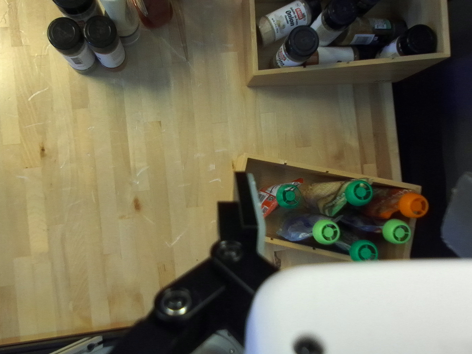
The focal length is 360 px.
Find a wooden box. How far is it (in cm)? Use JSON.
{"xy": [361, 70], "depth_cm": 55.5}
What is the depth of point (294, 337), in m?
0.074
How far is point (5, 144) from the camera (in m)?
0.574
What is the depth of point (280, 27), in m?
0.563
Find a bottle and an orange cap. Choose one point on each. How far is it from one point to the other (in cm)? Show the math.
Bottle: at (64, 32), depth: about 47.8 cm
Orange cap: at (413, 203), depth: about 44.9 cm
Difference in the image plane: about 50.5 cm
Depth difference = 47.8 - 44.9 = 2.9 cm
Distance = sqrt(difference in the image plane^2 + depth difference^2) = sqrt(50.5^2 + 2.9^2) = 50.6 cm
